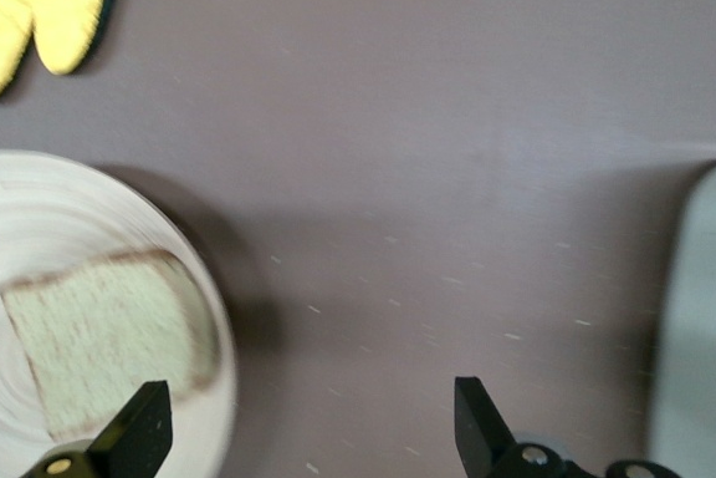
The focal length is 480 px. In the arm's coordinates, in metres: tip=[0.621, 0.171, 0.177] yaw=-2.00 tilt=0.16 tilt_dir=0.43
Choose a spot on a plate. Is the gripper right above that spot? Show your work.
Plate: at (25, 213)
Spot straight below the gripper: (357, 292)
Error right in the image ≈ -0.228 m
Error up in the image ≈ 0.059 m
Image right, in the arm's axes = (cos(yaw), sin(yaw)) = (cos(-2.00), sin(-2.00)) = (-0.416, -0.909)
Image up, in the arm's axes = (-sin(yaw), cos(yaw)) = (0.909, -0.416)
Move = error right * image right + error up * image up = -0.228 * (-0.416, -0.909) + 0.059 * (0.909, -0.416) = (0.148, 0.183) m
Target = tip + move = (0.621, 0.171) + (0.148, 0.183) = (0.769, 0.354) m
Distance to move = sqrt(0.148^2 + 0.183^2) = 0.235 m
Lined up (within 0.02 m)? 0.235 >= 0.02, so no
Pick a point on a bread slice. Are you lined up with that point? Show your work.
Bread slice: at (113, 323)
Spot straight below the gripper: (357, 292)
Error right in the image ≈ -0.164 m
Error up in the image ≈ -0.016 m
Image right, in the arm's axes = (cos(yaw), sin(yaw)) = (cos(-2.00), sin(-2.00)) = (-0.416, -0.909)
Image up, in the arm's axes = (-sin(yaw), cos(yaw)) = (0.909, -0.416)
Move = error right * image right + error up * image up = -0.164 * (-0.416, -0.909) + (-0.016) * (0.909, -0.416) = (0.054, 0.156) m
Target = tip + move = (0.621, 0.171) + (0.054, 0.156) = (0.675, 0.327) m
Distance to move = sqrt(0.054^2 + 0.156^2) = 0.165 m
Lined up (within 0.02 m)? 0.165 >= 0.02, so no
